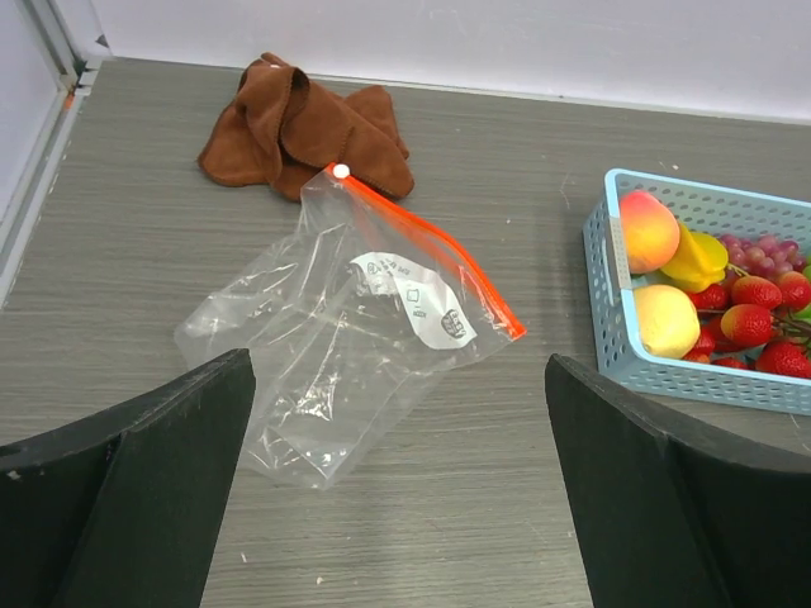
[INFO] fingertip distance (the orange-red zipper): 10 inches.
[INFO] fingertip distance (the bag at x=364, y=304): 12 inches.
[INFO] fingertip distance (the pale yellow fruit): 14 inches.
